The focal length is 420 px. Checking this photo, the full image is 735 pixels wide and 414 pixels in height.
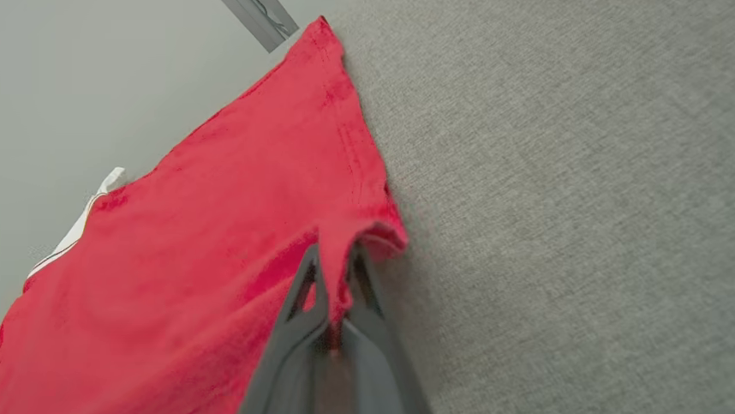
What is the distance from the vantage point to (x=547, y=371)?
0.129 metres

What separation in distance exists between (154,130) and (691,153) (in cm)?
78.7

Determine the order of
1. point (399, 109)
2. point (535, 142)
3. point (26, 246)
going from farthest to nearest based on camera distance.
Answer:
point (26, 246) > point (399, 109) > point (535, 142)

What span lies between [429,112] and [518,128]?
0.151ft

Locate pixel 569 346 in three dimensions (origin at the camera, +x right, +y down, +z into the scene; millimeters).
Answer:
(59, 42, 130)

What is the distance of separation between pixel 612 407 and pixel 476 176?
9.1 cm

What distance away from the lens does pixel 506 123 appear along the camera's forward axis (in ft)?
0.601

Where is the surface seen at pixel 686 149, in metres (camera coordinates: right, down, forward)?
(0.102, -0.018, 0.144)

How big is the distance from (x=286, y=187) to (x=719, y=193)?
178mm

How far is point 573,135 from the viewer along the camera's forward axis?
165 millimetres

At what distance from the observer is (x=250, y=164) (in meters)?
0.268

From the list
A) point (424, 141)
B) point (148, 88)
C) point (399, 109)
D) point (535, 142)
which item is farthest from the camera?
point (148, 88)

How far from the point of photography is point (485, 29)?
22.4cm

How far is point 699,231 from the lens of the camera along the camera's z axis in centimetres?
13.0

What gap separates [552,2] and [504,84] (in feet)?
0.171

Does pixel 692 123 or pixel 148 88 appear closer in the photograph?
pixel 692 123

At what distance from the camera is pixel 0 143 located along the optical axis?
0.697 metres

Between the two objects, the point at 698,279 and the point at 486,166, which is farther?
the point at 486,166

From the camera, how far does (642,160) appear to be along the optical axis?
149 millimetres

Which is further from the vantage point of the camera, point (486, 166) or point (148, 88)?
point (148, 88)

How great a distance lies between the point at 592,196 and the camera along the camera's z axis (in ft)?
0.493

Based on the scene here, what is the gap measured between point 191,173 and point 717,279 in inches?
11.95

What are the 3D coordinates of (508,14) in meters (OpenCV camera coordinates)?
(0.070, -0.097, 0.222)
